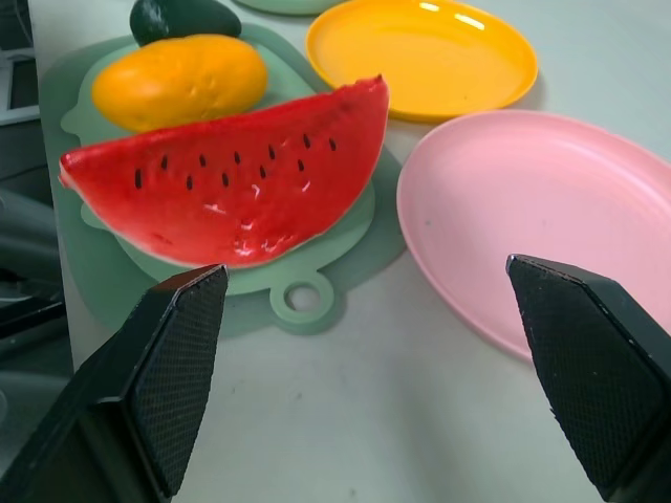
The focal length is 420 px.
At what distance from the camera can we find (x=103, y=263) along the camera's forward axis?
23.3 centimetres

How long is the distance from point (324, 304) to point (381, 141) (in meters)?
0.093

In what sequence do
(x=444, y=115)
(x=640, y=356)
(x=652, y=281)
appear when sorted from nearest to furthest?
(x=640, y=356) < (x=652, y=281) < (x=444, y=115)

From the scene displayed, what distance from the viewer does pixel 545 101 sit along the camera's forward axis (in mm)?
353

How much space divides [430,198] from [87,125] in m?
0.252

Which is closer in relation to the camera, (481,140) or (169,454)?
(169,454)

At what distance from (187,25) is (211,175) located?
0.187 metres

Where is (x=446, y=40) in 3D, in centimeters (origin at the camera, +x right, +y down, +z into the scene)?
(11.0, -20.0, 39.0)

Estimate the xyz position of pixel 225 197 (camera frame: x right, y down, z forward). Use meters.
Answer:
(-0.050, -0.025, 0.198)

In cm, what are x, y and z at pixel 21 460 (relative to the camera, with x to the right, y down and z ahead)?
(-3.9, 2.6, 5.1)

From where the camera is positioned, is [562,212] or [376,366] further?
[562,212]

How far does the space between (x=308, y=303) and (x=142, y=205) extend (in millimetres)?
96

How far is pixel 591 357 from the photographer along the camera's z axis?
7.0 centimetres

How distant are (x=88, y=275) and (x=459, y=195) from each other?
228 millimetres

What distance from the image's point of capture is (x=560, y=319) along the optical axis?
8.0 cm

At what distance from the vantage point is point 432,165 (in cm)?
26.9

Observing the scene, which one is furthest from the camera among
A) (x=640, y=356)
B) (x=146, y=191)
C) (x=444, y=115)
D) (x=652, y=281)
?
(x=444, y=115)

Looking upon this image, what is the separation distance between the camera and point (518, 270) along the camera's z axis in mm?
98

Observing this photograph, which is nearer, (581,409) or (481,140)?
(581,409)

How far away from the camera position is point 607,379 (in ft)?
0.218

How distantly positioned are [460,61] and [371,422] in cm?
32.2

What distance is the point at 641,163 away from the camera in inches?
10.75

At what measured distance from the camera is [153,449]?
0.204 feet
